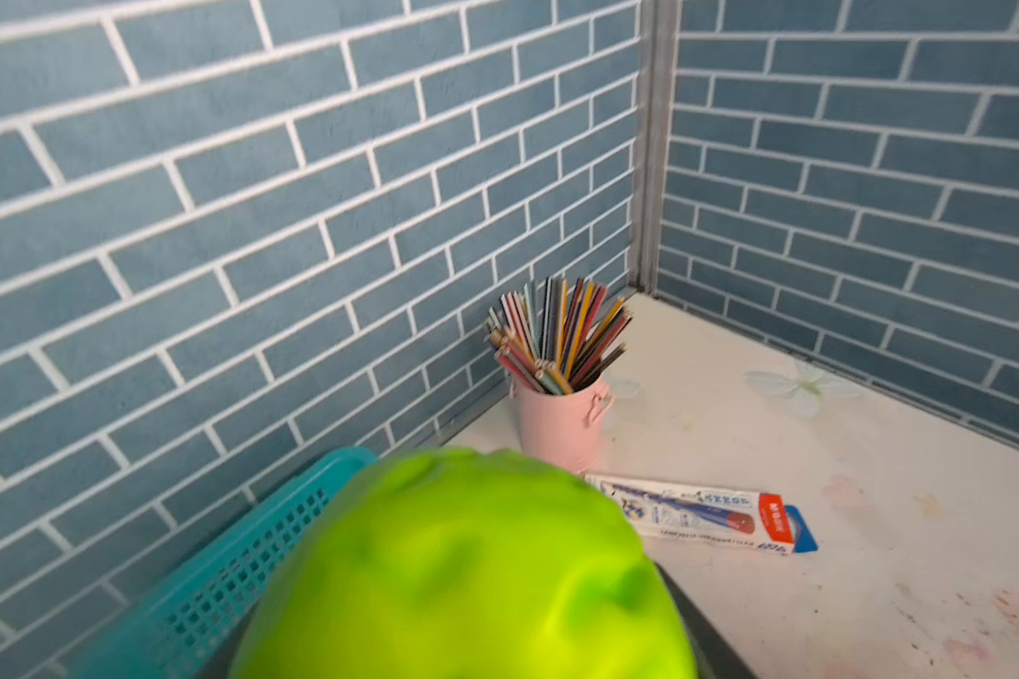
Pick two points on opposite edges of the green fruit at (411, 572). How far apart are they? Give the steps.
Physical size: about 5.3 cm
Edge pixels: (276, 572), (657, 572)
Apparent size = 657 - 276 = 381 px
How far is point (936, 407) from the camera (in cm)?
57.3
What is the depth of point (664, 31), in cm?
60.6
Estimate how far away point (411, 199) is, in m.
0.478
